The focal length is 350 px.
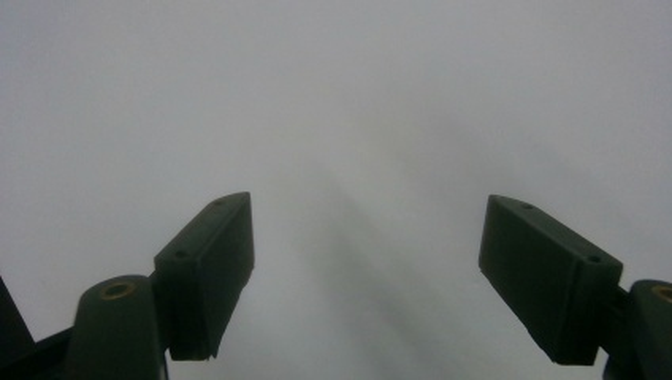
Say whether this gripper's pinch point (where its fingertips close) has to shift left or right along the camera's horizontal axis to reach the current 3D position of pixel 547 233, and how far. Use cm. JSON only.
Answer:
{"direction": "right", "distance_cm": 3.9}

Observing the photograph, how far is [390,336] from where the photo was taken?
0.155 metres

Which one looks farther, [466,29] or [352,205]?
[466,29]

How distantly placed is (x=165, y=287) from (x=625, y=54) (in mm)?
283

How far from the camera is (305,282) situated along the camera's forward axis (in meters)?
0.163

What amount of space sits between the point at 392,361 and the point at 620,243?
131mm

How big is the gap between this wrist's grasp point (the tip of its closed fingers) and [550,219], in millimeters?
52

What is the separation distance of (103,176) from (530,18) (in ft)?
0.903

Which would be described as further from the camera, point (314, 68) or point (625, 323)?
point (314, 68)

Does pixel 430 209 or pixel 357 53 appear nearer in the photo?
pixel 430 209

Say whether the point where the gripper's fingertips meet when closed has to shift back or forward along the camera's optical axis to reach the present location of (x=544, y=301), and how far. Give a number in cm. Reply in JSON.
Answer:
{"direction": "back", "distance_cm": 3.6}

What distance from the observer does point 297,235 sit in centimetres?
17.1

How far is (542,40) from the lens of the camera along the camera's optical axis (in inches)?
8.63

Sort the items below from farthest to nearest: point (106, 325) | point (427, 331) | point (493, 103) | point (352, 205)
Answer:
point (493, 103) > point (352, 205) > point (427, 331) > point (106, 325)

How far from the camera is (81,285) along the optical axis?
0.159m

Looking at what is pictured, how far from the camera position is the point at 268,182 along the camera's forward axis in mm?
180

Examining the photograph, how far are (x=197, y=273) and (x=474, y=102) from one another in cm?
18.6

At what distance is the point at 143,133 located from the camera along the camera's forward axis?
0.616 feet

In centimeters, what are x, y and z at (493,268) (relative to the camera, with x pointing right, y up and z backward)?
(4.4, -2.2, -9.6)

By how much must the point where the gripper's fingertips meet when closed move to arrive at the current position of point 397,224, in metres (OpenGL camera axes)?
(0.022, -0.011, -0.062)

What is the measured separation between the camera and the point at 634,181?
0.186 m

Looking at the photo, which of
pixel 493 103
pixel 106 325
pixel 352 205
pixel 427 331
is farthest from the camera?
pixel 493 103

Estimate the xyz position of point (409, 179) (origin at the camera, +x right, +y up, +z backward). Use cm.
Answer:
(3.9, 0.5, -18.3)

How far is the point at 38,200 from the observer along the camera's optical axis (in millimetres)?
173

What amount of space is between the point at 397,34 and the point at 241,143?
0.120 m

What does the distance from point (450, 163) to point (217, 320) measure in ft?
0.488

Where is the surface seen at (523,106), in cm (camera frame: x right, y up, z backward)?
(11.0, 4.9, -20.1)
